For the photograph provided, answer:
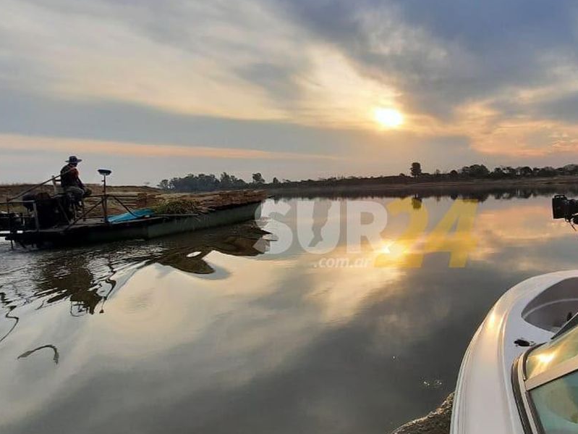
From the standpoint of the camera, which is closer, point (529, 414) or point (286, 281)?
point (529, 414)

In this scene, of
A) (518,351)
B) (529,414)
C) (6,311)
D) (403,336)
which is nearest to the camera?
(529,414)

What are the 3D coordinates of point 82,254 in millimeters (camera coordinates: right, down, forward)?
(-5590, 1115, 12546)

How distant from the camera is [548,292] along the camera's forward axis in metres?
3.94

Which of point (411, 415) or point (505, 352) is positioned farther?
point (411, 415)

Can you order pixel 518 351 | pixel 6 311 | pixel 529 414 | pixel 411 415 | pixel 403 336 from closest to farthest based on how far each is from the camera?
pixel 529 414
pixel 518 351
pixel 411 415
pixel 403 336
pixel 6 311

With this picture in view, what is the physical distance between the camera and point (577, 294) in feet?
13.6

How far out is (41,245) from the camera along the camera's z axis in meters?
14.1

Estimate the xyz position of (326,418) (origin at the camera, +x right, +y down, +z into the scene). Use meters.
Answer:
(0.36, 1.80, 3.47)

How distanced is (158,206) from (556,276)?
1705cm

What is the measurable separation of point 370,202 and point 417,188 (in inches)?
1613

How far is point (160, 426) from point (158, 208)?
1531 centimetres

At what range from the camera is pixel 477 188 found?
62664mm

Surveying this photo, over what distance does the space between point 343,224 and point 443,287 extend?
36.1 feet

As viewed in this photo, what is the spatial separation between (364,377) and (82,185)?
1384cm

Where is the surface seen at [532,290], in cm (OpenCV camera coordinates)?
(266, 81, 388)

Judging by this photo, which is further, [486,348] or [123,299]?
[123,299]

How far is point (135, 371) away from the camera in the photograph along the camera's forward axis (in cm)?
459

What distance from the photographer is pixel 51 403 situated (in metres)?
4.08

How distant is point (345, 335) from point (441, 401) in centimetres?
184

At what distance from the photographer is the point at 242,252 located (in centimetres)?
1221

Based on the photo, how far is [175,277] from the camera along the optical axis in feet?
29.2

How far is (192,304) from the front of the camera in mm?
6891
